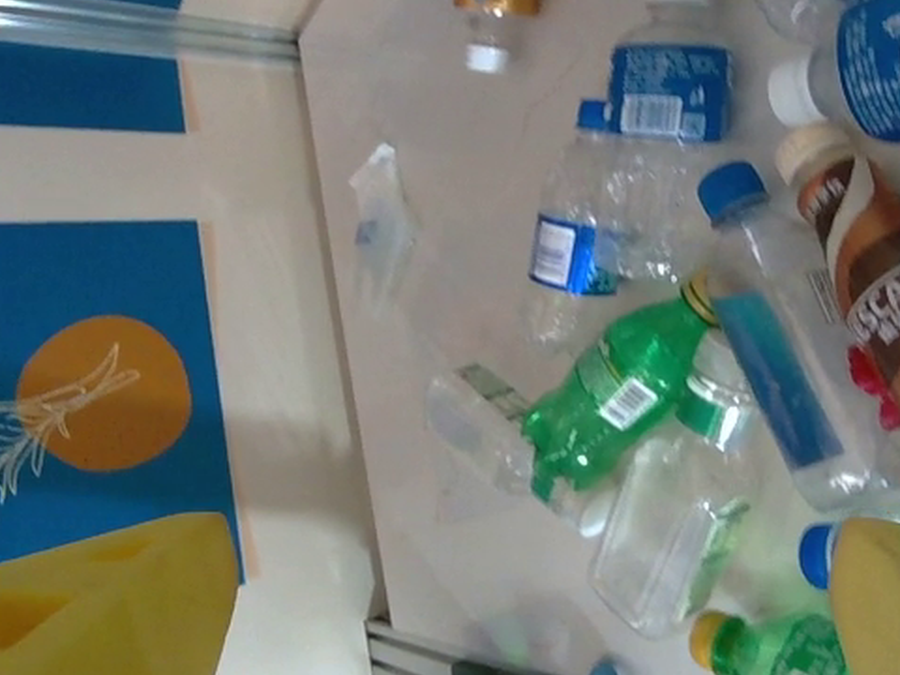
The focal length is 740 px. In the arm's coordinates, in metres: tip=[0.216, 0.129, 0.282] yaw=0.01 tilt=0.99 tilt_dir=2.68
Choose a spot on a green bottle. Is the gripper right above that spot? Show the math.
Green bottle: at (612, 392)
Where the gripper would land: right of the picture
Gap right in the picture ≈ -0.217 m
Gap up in the picture ≈ -0.048 m
Picture right, in the arm's axes = (cos(yaw), sin(yaw)) = (cos(0.01), sin(0.01)) = (1.000, 0.010)
Picture up, in the arm's axes = (-sin(yaw), cos(yaw)) = (-0.010, 1.000)
Move = gap right × picture right + gap up × picture up = -0.217 × (1.000, 0.010) + (-0.048) × (-0.010, 1.000) = (-0.217, -0.050) m
New position = tip + move = (0.216, 0.129) + (-0.217, -0.050) = (-0.001, 0.079) m
Length of the move = √((-0.217)² + (-0.050)²) = 0.223 m
Lined up (within 0.02 m)? 0.223 ≥ 0.02, so no
